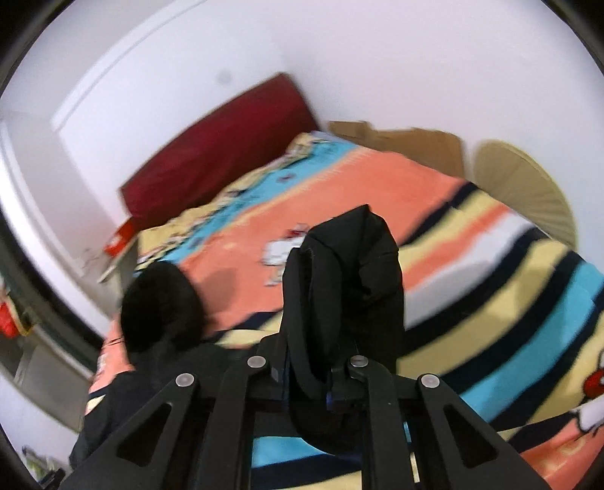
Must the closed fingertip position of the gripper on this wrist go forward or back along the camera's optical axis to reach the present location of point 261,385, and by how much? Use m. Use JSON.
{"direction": "back", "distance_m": 0.061}

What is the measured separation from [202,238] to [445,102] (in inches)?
40.92

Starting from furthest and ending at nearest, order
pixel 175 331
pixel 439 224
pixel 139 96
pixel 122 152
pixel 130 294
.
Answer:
pixel 122 152, pixel 139 96, pixel 130 294, pixel 175 331, pixel 439 224

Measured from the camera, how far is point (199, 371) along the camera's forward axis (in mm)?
350

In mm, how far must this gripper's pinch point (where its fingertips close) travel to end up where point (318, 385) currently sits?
55

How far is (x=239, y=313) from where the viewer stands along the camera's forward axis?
480 millimetres

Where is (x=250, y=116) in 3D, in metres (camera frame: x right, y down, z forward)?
(-0.353, -0.879, 1.218)

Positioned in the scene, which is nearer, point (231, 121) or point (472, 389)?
point (472, 389)

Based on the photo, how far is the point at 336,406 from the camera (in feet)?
0.21

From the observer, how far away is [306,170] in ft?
3.17

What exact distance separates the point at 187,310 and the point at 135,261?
1.31 meters

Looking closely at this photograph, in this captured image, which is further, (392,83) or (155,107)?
(155,107)

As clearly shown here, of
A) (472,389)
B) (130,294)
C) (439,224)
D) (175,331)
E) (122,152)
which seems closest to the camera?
(472,389)

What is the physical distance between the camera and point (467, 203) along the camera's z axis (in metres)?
0.31

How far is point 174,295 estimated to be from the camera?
0.51m

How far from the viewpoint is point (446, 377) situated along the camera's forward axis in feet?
0.67

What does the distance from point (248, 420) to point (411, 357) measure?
0.26 meters

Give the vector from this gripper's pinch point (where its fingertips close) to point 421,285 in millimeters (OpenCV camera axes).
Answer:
(161, 4, 172)

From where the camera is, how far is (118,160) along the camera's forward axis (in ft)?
3.94

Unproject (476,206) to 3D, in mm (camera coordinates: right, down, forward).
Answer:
(277, -84, 301)

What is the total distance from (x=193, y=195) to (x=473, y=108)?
1514 mm

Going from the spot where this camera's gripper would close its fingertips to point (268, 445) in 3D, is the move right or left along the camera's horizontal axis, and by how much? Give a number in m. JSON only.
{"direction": "left", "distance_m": 0.051}

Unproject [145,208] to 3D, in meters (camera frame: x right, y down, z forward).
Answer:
(-1.136, -0.345, 1.317)

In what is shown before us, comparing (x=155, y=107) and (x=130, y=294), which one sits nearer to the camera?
(x=130, y=294)

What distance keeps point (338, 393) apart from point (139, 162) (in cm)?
188.1

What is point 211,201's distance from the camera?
4.581ft

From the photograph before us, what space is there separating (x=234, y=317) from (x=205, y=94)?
148.9cm
